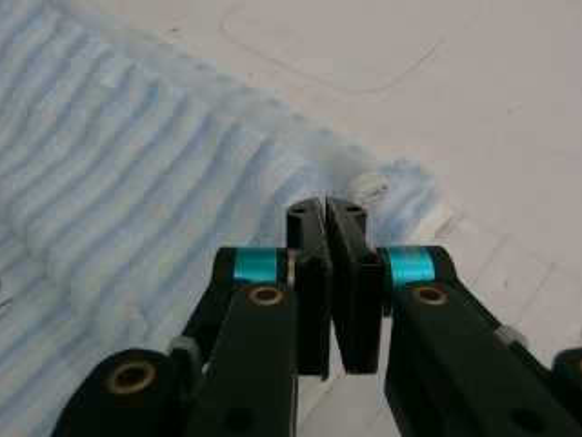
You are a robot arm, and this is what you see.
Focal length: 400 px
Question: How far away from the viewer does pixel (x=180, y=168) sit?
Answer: 187 millimetres

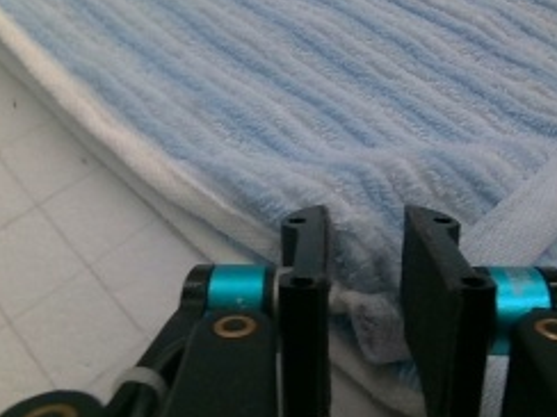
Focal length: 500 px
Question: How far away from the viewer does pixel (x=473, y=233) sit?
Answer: 105 millimetres

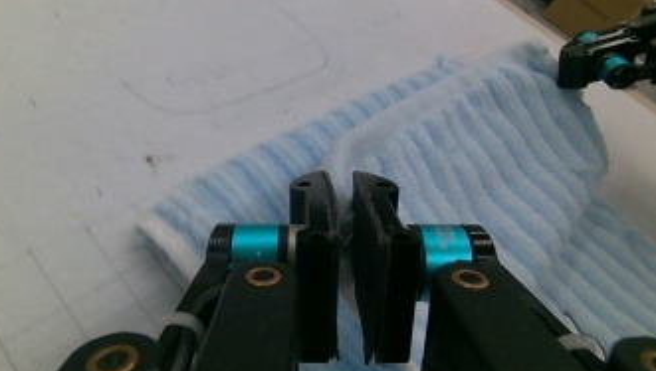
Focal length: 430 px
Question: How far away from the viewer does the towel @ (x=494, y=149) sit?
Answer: 231 millimetres

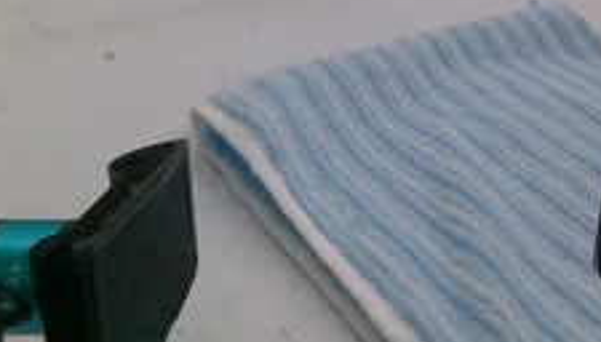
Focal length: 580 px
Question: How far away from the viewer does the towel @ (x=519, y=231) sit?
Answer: 222 millimetres

